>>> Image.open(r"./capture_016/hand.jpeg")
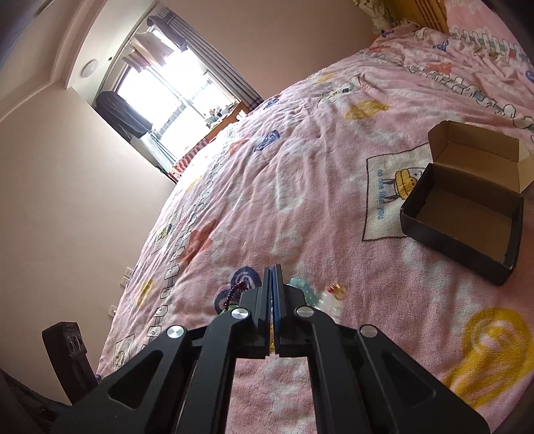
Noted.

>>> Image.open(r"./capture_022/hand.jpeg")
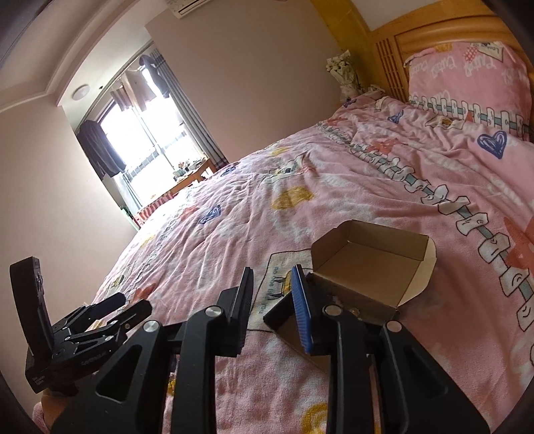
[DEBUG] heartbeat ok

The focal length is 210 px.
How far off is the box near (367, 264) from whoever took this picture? I'd say 283mm.
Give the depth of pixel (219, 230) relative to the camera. Its depth is about 648mm.
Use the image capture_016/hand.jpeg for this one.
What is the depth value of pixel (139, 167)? 1840mm or so.
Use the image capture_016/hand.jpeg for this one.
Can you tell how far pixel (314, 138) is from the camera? Depth: 509mm.
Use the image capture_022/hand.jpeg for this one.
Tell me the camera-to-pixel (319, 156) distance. 736mm, roughly.
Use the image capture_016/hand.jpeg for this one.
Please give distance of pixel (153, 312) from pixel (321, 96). Best guess: 965mm.
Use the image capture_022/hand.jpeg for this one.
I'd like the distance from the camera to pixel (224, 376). Maybe 245mm.
